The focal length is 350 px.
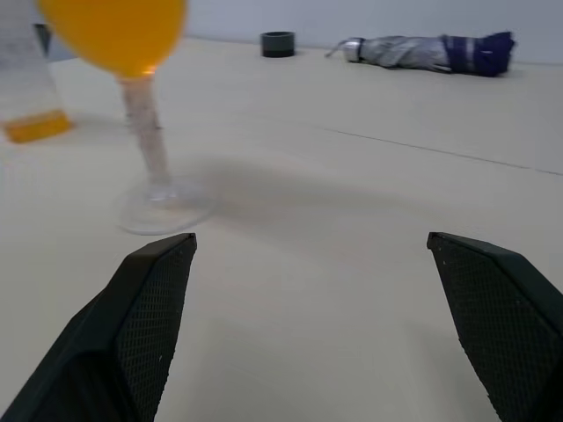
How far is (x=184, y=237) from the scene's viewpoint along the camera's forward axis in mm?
96

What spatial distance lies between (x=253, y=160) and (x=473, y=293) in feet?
0.702

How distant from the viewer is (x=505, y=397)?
0.068 metres

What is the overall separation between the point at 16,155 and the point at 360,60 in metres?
0.479

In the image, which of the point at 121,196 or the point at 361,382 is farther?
the point at 121,196

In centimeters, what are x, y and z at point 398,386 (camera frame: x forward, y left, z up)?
(10.8, -3.9, -5.5)

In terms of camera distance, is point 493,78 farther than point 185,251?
Yes

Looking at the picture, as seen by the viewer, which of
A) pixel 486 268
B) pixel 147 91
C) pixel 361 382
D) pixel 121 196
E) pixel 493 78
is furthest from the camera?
pixel 493 78

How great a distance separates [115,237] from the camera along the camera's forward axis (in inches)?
7.93

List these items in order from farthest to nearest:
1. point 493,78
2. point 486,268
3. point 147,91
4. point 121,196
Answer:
point 493,78, point 121,196, point 147,91, point 486,268

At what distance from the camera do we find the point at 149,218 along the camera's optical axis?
216 millimetres

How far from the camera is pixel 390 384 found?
0.110 metres

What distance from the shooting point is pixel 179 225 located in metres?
0.208

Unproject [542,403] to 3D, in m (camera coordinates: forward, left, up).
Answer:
(0.060, -0.047, -0.034)

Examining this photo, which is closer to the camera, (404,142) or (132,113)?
(132,113)

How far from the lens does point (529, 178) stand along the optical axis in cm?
23.7

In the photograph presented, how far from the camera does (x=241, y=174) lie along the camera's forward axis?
25.7cm

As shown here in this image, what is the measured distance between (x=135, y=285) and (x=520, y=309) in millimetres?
74

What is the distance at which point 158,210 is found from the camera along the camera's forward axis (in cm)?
22.3

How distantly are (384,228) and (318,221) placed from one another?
3.7 centimetres

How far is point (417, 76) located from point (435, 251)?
17.83 inches

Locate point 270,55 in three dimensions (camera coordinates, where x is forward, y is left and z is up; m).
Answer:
(0.620, 0.011, 0.281)
